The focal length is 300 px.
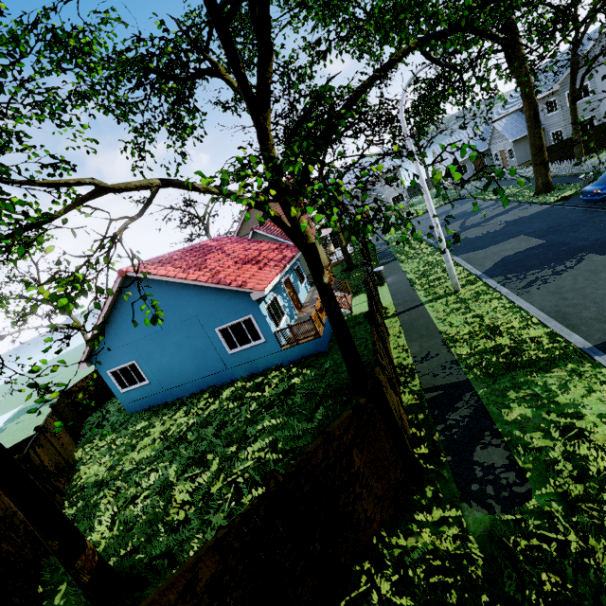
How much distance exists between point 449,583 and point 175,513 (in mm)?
6942

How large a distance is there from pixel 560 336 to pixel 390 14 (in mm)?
13056

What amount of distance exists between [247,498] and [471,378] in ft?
22.4

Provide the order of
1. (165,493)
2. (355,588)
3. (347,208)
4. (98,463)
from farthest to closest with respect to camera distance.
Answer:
(98,463)
(165,493)
(355,588)
(347,208)

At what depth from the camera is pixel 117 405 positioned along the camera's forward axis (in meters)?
19.2

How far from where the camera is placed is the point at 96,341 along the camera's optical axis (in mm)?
5117

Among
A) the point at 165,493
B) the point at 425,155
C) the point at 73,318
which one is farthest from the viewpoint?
the point at 73,318

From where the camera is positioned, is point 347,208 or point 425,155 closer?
point 425,155

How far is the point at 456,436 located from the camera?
6969mm

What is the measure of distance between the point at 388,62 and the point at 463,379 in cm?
827

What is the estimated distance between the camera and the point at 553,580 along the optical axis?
14.0 ft

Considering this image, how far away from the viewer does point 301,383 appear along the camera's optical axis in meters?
11.9

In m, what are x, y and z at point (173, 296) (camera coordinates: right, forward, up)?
(-5.87, 13.77, 0.28)

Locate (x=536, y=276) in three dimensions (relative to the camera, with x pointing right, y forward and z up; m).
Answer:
(9.33, 12.12, 1.08)

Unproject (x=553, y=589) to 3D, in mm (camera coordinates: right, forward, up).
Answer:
(3274, 3961, -3744)

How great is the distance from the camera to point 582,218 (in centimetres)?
1530

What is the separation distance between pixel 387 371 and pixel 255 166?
5723 mm

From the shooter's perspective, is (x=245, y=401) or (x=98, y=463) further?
(x=98, y=463)

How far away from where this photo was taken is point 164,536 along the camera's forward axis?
24.9 ft

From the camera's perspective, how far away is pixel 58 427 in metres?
4.77

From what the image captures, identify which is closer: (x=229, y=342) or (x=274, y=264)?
(x=229, y=342)

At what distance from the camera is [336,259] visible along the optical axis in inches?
1208

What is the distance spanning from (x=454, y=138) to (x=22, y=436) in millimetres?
59146
